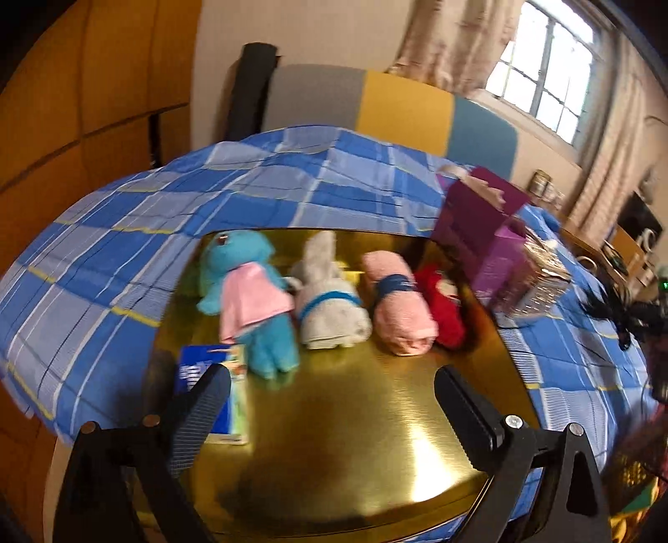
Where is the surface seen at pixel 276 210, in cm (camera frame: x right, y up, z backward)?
(-9.2, 13.5, -40.5)

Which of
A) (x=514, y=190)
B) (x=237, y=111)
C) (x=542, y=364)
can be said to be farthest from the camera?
(x=237, y=111)

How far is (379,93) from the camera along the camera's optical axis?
2.548 feet

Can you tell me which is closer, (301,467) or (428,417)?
(301,467)

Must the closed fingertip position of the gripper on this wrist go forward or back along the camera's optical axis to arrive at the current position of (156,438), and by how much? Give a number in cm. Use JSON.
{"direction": "back", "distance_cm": 7.5}

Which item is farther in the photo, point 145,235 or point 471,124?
point 471,124

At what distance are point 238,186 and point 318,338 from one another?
406mm

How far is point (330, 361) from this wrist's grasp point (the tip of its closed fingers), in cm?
9.1

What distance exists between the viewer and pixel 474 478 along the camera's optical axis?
14.4cm

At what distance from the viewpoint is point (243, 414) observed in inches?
6.09

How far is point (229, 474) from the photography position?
0.134 m

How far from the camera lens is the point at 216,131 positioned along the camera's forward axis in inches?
42.78

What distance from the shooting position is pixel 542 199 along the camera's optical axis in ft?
3.681

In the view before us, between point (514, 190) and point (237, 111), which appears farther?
point (237, 111)

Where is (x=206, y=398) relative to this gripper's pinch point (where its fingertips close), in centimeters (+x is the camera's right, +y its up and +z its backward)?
(-4.7, -0.6, 4.7)

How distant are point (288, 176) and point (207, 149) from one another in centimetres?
32.4

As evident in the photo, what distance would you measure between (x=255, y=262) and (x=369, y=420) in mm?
169

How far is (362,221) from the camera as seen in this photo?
0.413 meters

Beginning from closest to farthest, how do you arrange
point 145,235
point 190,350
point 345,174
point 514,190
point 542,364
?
point 190,350
point 514,190
point 542,364
point 145,235
point 345,174

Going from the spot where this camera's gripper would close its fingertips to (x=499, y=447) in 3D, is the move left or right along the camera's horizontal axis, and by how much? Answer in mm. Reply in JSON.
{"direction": "right", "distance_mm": 53}

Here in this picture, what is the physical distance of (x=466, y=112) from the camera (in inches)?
30.87

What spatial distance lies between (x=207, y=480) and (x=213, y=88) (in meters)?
1.519

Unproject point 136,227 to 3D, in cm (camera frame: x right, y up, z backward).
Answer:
(-33.7, 11.2, -33.9)

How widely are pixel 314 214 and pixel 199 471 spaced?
38.2 centimetres

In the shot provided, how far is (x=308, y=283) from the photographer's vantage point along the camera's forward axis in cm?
22.5

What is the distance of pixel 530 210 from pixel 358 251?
756mm

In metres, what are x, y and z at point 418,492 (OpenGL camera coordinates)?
(0.064, -0.148, -0.139)
